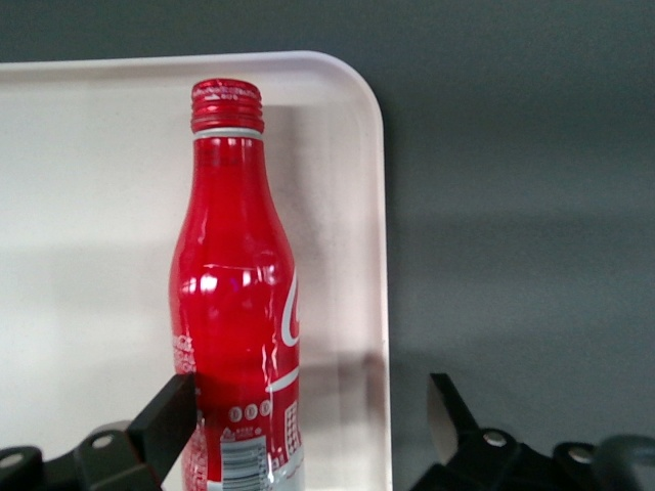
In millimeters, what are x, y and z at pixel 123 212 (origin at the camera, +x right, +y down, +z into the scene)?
(-103, -17, 193)

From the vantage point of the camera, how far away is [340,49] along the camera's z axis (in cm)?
18.9

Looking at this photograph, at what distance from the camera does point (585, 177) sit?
19.6 cm

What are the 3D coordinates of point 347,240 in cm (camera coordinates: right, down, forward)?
(0.8, -0.3, 19.5)

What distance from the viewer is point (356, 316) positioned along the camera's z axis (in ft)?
0.648

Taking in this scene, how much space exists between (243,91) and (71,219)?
114 mm

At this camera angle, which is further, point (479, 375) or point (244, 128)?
point (479, 375)

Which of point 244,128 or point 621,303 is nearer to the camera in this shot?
point 244,128

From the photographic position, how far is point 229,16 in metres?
0.187

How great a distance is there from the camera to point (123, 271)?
196 mm

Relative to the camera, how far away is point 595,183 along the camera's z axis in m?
0.197

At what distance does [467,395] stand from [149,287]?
172mm

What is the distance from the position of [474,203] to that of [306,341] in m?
0.109

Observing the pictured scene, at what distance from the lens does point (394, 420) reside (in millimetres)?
205

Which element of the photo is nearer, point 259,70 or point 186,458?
point 186,458

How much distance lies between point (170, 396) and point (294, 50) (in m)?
0.159

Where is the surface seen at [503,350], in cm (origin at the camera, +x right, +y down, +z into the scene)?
(8.8, 5.4, 20.3)

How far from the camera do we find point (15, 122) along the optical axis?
0.189 m

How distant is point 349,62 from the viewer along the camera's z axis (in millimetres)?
190

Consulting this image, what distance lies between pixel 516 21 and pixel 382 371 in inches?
7.22

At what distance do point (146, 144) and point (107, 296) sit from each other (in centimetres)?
7.8
